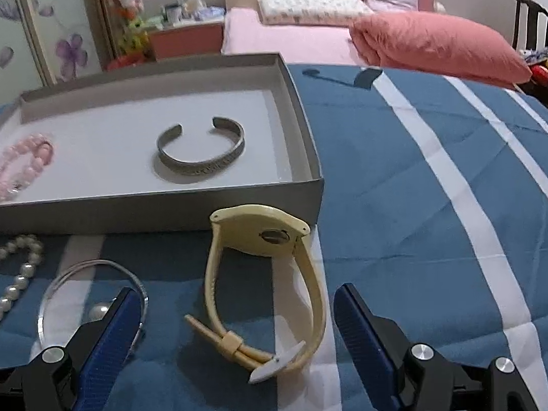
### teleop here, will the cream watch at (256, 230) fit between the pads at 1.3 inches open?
No

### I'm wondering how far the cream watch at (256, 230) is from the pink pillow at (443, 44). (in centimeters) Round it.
About 114 centimeters apart.

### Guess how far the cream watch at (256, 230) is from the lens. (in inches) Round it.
Estimated at 6 inches.

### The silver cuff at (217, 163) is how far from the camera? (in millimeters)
I'd estimate 219 millimeters.

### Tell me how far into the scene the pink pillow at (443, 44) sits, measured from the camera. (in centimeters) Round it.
It's roughly 82 centimeters from the lens.

